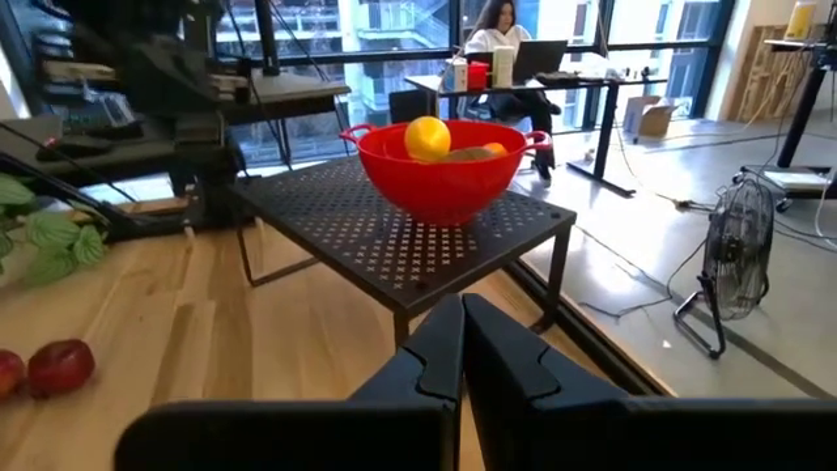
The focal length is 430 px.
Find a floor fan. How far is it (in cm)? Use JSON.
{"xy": [739, 234], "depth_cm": 160.2}
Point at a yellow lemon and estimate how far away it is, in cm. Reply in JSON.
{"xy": [428, 132], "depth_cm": 37.9}
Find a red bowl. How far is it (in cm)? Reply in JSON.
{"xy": [442, 191], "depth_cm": 33.4}
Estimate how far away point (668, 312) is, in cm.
182.3
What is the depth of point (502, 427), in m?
0.069
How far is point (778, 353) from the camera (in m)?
1.589
